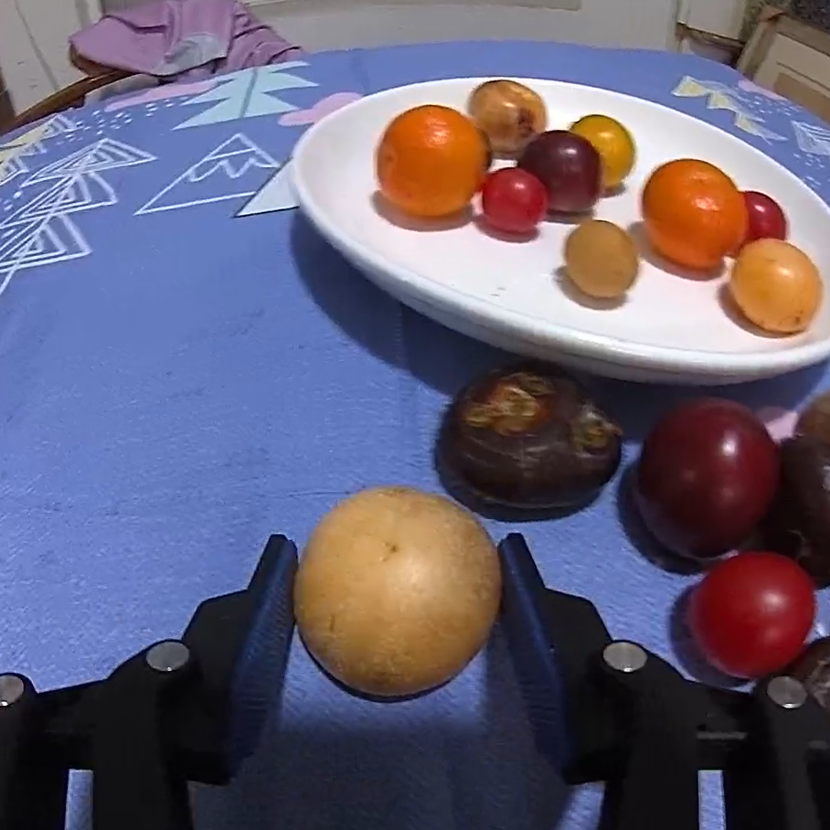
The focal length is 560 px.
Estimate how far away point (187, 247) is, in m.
0.232
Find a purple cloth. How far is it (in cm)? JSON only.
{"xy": [186, 38], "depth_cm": 76.6}
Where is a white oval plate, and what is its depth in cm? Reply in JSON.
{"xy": [501, 278], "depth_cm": 19.8}
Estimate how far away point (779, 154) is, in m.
0.335
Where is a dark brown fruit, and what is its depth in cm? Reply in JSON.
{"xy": [521, 439], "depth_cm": 13.4}
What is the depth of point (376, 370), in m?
0.179
